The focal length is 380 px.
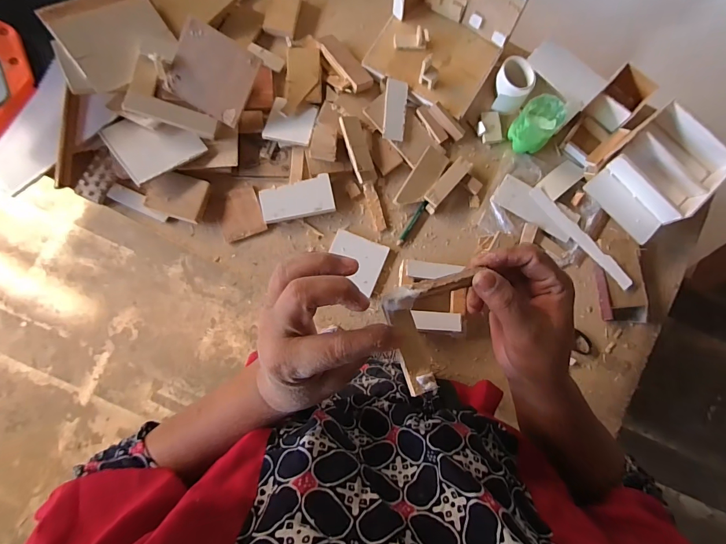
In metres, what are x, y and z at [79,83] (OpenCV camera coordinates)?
(-0.364, -0.244, 0.519)

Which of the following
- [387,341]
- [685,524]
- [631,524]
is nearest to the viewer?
[387,341]

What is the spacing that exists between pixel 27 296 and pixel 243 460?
1.547 m

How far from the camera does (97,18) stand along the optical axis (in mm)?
528

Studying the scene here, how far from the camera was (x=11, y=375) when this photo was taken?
134.9 centimetres

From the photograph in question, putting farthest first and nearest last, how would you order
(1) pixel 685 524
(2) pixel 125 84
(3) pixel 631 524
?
(1) pixel 685 524, (2) pixel 125 84, (3) pixel 631 524

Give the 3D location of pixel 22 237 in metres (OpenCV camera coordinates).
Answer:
(-1.191, -0.121, 1.412)

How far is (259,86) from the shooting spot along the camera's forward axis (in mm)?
579

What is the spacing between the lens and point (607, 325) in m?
0.540

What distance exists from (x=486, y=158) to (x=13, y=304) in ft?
5.363

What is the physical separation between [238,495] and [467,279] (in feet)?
0.700

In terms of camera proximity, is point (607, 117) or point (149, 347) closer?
point (607, 117)

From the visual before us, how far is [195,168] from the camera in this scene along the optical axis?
21.61 inches

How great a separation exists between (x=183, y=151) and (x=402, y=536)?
0.551 meters

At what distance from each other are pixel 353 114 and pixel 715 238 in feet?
4.289

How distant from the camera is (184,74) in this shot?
529mm

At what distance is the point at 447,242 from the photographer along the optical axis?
563mm

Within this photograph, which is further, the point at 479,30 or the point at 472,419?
the point at 479,30

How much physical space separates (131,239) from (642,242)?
4.933ft

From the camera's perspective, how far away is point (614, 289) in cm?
52.9

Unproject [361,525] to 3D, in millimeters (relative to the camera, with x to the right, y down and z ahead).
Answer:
(0, 155, 227)

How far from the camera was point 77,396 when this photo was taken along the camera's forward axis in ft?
4.410
